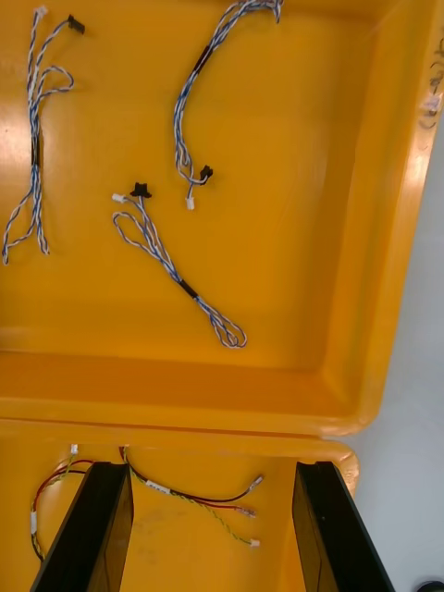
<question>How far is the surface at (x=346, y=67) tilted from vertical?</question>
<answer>89 degrees</answer>
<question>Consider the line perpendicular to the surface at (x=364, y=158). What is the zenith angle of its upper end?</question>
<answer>85 degrees</answer>
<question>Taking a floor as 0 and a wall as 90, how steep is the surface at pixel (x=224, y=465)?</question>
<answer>1 degree</answer>
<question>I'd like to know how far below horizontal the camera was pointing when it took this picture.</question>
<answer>76 degrees</answer>
